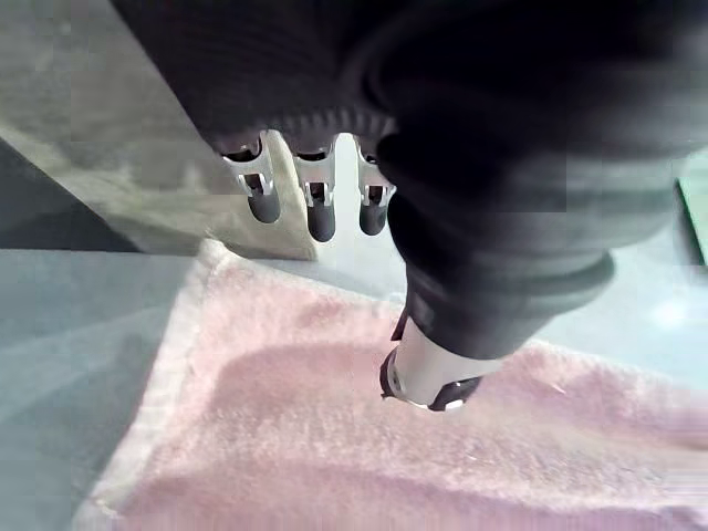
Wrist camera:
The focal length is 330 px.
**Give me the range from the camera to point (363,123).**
About 6.6 centimeters.

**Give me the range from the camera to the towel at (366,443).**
About 19.8 centimeters.

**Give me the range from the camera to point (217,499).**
About 20.6 centimeters.

